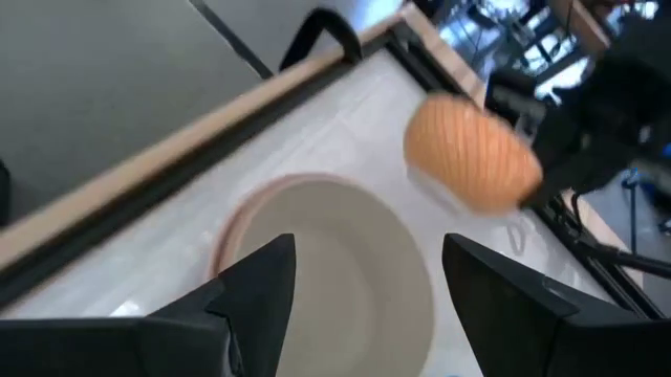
[request] How much farther forward along the gripper's axis is the beige bowl located at [360, 331] than the fingertips?
[reply] Roughly 128 millimeters.
